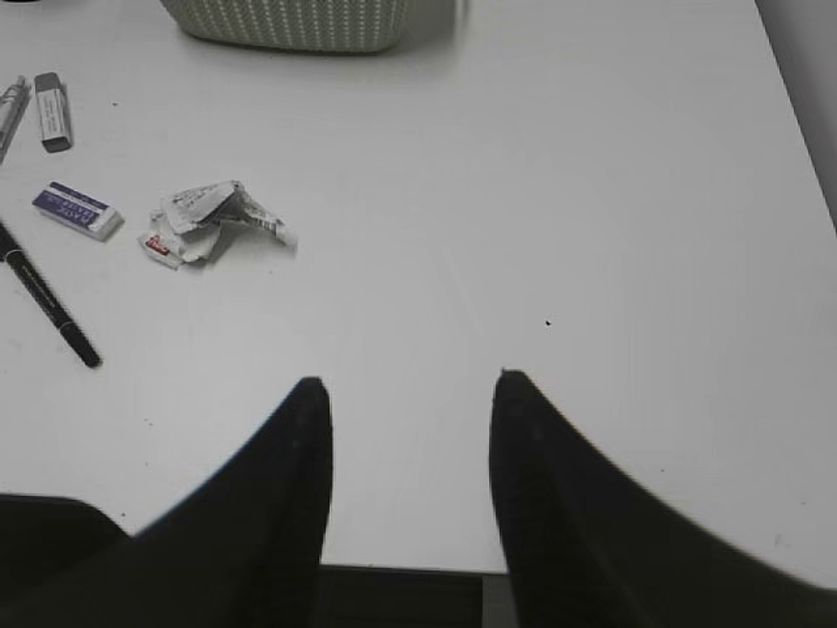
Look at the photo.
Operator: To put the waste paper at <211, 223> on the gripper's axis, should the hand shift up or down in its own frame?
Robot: Down.
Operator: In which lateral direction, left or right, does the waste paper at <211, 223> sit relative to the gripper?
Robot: Left.
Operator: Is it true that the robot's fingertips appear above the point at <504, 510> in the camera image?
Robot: Yes.
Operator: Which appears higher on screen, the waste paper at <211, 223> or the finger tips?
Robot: The waste paper at <211, 223>.
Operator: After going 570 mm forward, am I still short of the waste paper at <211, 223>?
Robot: No.
